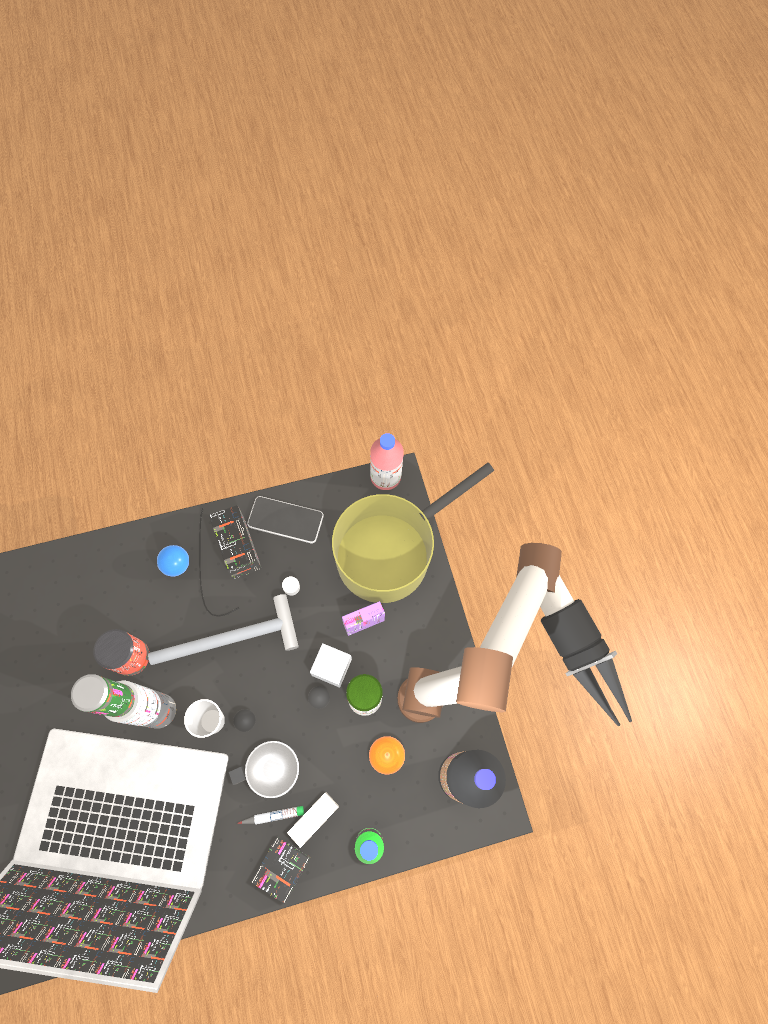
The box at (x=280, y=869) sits 127 centimeters from the camera.
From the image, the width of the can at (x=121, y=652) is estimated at 7 centimeters.
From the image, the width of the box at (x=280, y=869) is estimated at 7 centimeters.
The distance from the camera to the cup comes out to 138 centimeters.
